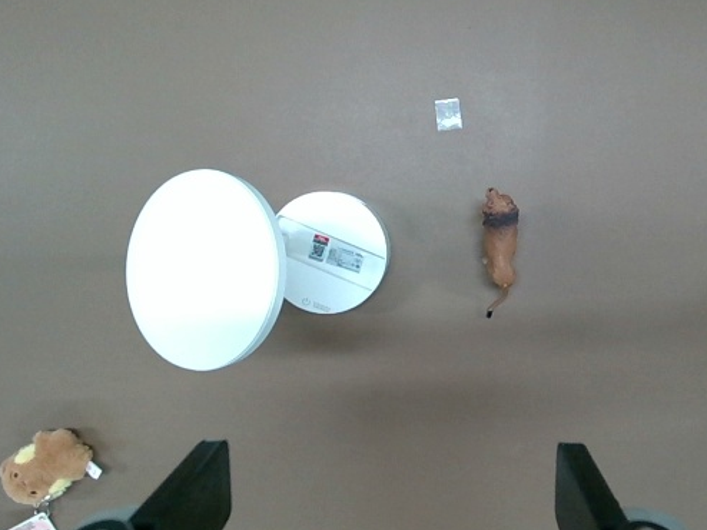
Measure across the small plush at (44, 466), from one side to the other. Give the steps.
Actual size: about 6.0 cm
Opposite edges: (26, 445), (65, 491)
Size in pixels = sqrt((65 - 26)^2 + (491 - 445)^2) = 60 px
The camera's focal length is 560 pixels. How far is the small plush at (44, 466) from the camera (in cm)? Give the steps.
Depth = focal length * actual size / size in pixels = 560 * 6.0 / 60 = 56.0 cm
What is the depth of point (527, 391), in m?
0.567
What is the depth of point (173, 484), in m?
0.124
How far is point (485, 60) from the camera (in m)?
0.543
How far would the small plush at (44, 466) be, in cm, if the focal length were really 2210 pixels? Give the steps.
Depth = focal length * actual size / size in pixels = 2210 * 6.0 / 60 = 221.0 cm
